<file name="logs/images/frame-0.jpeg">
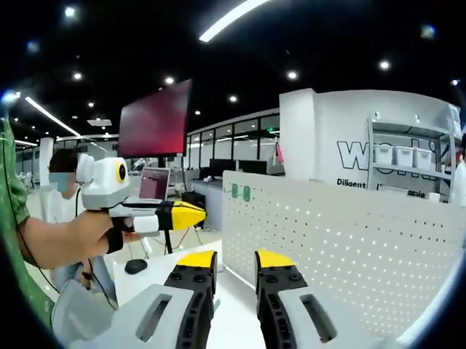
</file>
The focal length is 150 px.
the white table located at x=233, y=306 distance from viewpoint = 13.1 inches
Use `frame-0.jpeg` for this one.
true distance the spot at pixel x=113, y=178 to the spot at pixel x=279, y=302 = 8.1 inches
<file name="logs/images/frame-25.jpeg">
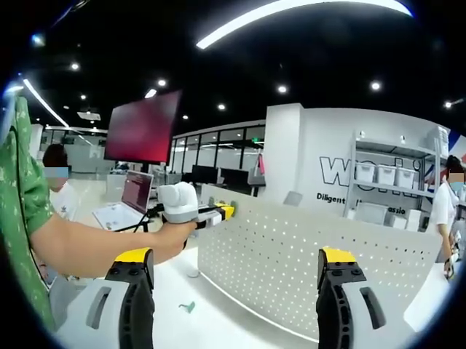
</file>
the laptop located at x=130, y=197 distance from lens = 31.2 inches
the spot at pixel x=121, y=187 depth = 126.9 inches
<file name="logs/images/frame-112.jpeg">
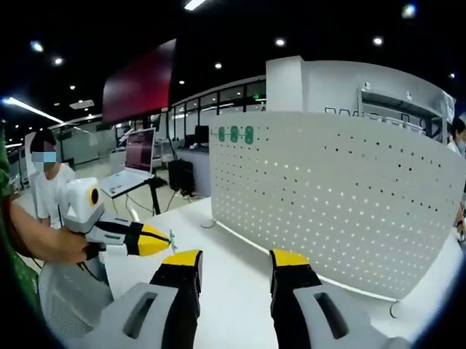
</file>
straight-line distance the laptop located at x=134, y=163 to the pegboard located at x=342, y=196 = 37.2 inches
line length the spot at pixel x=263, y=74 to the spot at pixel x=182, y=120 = 142.4 inches
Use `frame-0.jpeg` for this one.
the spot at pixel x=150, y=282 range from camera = 14.8 inches
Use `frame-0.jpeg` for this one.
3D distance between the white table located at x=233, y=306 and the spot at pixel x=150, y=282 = 11.3 inches
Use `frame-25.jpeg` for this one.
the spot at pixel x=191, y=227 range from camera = 11.5 inches
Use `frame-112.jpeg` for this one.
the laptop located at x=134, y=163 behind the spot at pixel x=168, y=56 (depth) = 12.1 inches
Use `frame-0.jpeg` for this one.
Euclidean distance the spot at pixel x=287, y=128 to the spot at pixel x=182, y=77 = 97.2 inches
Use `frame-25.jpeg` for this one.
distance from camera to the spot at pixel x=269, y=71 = 90.2 inches
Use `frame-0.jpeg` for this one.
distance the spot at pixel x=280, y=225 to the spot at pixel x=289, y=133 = 101.8 inches
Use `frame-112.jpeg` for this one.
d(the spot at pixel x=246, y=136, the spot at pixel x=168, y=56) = 20.4 inches
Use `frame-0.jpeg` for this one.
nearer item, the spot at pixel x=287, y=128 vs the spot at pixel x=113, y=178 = the spot at pixel x=113, y=178
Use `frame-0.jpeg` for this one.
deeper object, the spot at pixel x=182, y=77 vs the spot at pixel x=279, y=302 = the spot at pixel x=182, y=77
